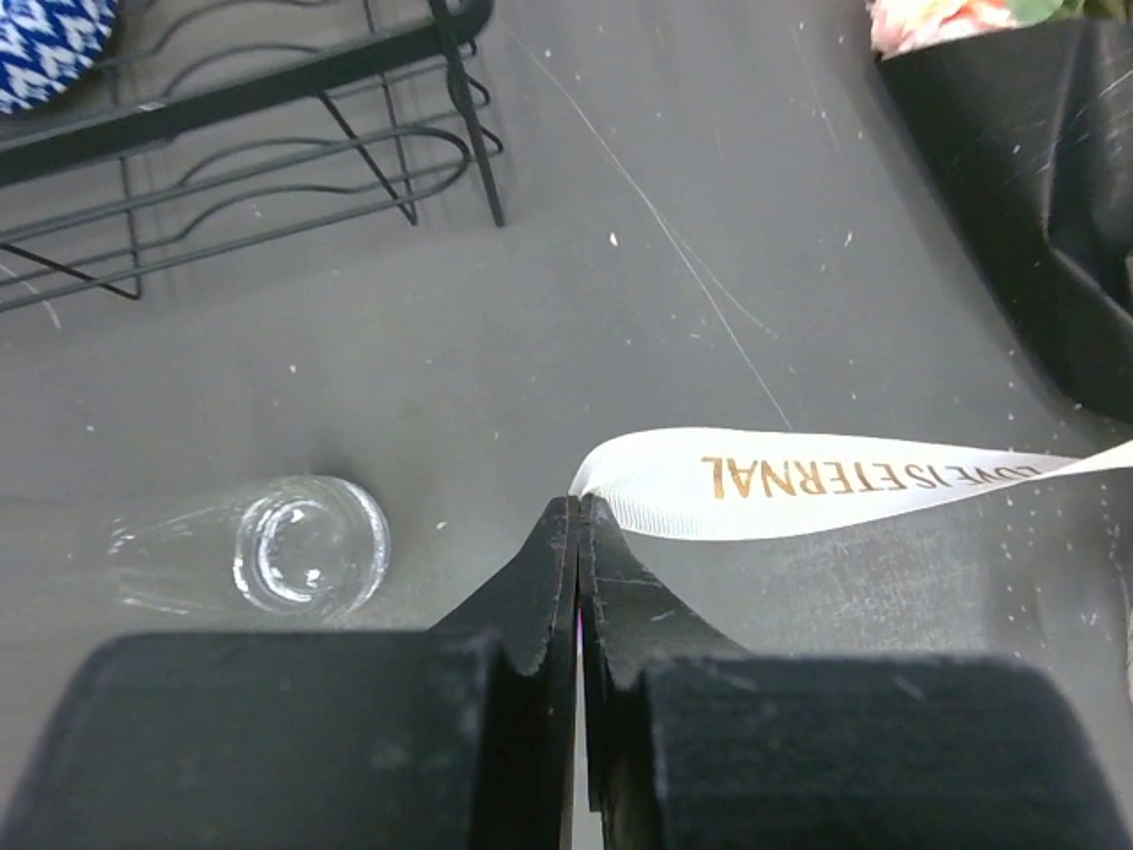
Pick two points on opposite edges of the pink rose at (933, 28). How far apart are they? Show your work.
Actual size ~ 5.6 cm
Endpoints: (871, 28), (1002, 28)
Size in the image = 1002 - 871 = 131 px
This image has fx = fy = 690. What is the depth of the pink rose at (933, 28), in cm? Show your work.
Distance = focal length * actual size / size in the image = 690 * 5.6 / 131 = 29.5 cm
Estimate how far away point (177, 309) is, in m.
0.345
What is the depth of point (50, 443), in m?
0.338
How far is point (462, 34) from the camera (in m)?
0.194
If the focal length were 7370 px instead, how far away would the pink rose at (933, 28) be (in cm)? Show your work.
Distance = focal length * actual size / size in the image = 7370 * 5.6 / 131 = 315.1 cm
